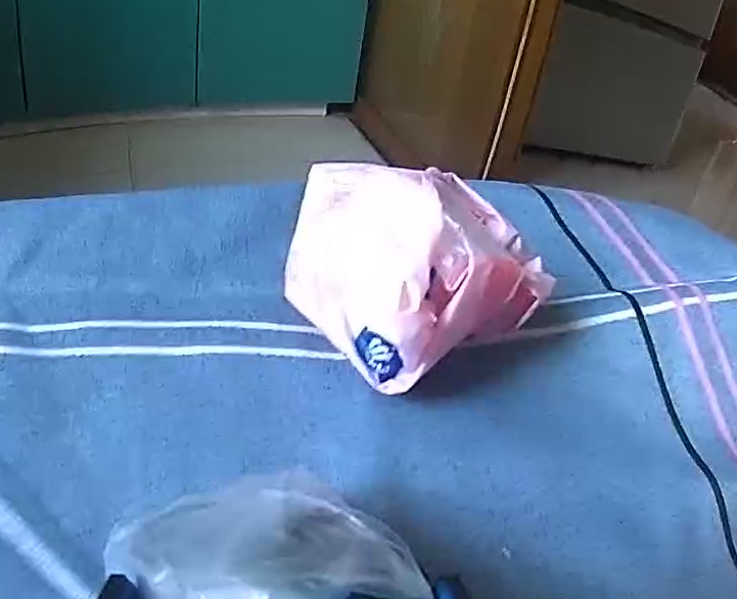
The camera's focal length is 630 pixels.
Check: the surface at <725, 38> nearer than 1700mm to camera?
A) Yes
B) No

B) No

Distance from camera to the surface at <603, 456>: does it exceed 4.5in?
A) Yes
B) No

A) Yes

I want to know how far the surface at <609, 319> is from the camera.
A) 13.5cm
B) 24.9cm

B) 24.9cm

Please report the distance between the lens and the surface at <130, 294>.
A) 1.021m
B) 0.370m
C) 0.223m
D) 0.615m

C) 0.223m

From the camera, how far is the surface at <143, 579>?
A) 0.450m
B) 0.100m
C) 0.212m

B) 0.100m

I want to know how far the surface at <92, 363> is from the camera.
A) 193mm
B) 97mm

A) 193mm

